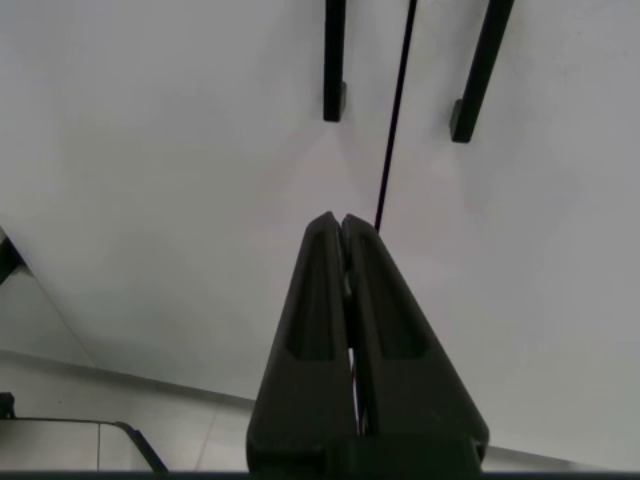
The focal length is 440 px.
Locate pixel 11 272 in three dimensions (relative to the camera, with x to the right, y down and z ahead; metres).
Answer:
(-0.361, 0.038, 0.492)

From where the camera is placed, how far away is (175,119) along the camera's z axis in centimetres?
30.8

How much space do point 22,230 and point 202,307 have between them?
202mm

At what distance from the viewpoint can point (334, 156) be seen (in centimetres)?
30.9

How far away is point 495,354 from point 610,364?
0.105 meters

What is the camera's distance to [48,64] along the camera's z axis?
0.293 metres

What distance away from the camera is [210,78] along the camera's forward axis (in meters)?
0.281

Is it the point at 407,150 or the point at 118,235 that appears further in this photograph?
the point at 118,235

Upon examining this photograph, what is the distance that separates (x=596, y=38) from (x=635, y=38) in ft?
0.059

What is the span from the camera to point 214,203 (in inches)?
14.26

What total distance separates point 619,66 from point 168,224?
0.348 m

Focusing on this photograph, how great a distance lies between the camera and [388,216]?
0.340 m

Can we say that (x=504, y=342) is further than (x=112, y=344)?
No

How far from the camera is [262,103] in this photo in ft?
0.945

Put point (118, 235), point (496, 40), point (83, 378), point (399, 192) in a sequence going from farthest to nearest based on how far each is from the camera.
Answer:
point (83, 378)
point (118, 235)
point (399, 192)
point (496, 40)

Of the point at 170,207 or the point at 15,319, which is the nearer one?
the point at 170,207

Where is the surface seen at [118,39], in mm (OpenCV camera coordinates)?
(-130, -128, 272)

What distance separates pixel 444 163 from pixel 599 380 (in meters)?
0.316

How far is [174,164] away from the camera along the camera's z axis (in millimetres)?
339

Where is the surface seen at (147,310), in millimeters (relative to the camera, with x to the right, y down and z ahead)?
(-206, 84, 507)

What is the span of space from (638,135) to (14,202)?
0.508 m

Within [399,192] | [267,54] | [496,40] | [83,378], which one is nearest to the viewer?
[496,40]

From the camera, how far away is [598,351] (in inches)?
16.15
